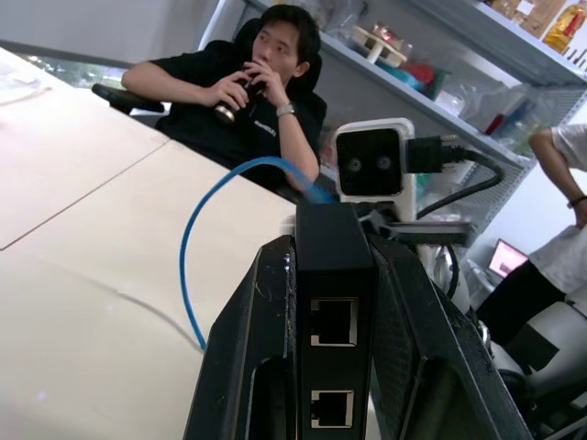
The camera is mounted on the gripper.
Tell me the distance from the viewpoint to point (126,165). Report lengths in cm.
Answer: approx. 52.1 centimeters
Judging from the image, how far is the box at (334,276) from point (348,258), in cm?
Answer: approx. 0.6 centimeters
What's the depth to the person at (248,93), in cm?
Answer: approx. 99.9 centimeters
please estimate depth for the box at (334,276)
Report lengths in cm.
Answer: approx. 7.9 centimeters
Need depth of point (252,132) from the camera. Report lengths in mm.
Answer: approx. 1081 millimeters
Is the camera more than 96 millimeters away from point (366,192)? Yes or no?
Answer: yes
